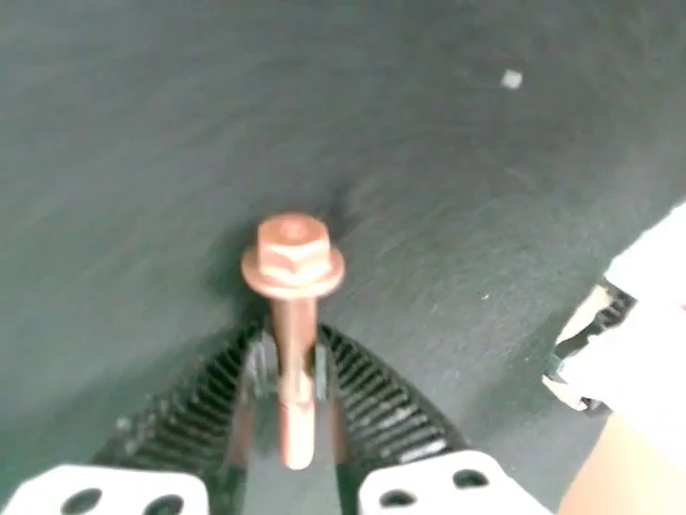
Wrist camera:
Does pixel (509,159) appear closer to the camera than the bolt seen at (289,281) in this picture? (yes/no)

No

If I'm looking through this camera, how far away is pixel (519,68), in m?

Around 0.126 m

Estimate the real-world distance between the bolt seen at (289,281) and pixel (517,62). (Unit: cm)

Around 8.2 cm

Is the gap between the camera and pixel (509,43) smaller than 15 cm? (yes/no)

Yes

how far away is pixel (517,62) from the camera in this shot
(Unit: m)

Around 0.124 m

